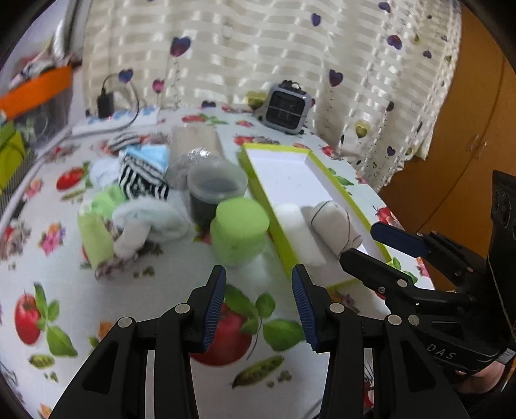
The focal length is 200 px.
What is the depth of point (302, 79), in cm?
53.8
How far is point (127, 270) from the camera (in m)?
0.175
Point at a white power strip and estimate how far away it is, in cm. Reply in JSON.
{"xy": [117, 122], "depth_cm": 35.9}
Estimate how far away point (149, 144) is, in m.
0.343
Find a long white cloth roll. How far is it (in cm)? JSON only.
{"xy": [330, 219], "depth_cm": 24.1}
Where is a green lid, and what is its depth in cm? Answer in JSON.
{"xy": [242, 220], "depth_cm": 18.3}
